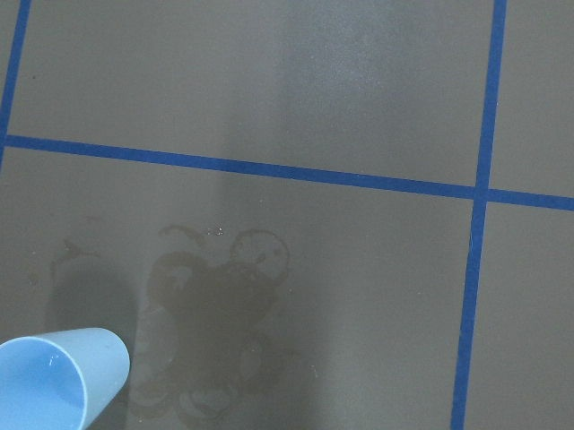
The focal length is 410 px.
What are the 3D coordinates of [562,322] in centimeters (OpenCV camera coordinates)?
(21.0, 8.4, 31.4)

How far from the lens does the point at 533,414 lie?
31.1cm

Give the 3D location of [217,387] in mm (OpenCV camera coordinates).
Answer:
(-55, 137, 326)

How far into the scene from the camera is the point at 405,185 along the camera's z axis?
32.7 centimetres

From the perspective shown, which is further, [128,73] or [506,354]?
[128,73]

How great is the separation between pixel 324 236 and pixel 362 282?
0.155 feet

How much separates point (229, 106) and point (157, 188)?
90 millimetres

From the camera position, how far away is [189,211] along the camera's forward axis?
336mm

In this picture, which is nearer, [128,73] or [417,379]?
[417,379]

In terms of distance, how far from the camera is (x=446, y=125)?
0.328 metres

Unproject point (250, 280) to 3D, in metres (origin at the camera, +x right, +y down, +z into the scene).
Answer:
(-0.029, 0.054, 0.330)

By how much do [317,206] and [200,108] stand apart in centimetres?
12.6

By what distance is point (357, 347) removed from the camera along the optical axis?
32.2 cm

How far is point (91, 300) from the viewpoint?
0.337 meters

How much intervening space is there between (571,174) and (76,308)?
408mm

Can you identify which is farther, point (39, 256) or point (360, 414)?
point (39, 256)

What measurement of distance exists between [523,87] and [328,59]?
0.156 metres

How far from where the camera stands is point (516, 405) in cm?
31.2

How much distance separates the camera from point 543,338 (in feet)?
1.030

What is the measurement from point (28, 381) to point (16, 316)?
0.067m

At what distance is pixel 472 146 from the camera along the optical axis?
32.6 centimetres
